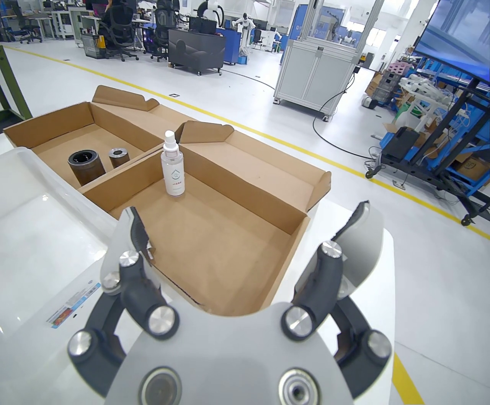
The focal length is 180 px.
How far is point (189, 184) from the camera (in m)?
0.432
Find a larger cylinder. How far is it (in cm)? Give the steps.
Location: (86, 166)
Endpoints: (73, 172), (100, 158)
Size in the image = sqrt((100 - 73)^2 + (172 - 158)^2) = 30 px
True size: about 5.4 cm
Distance = focal length * true size / size in the image = 180 * 5.4 / 30 = 32.4 cm
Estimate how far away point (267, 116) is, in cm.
240.7
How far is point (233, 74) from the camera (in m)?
3.845
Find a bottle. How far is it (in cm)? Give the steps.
Location: (173, 168)
Endpoints: (161, 165), (183, 162)
Size in the image = sqrt((183 - 161)^2 + (165 - 162)^2) = 22 px
True size: about 4.1 cm
Distance = focal length * true size / size in the image = 180 * 4.1 / 22 = 33.5 cm
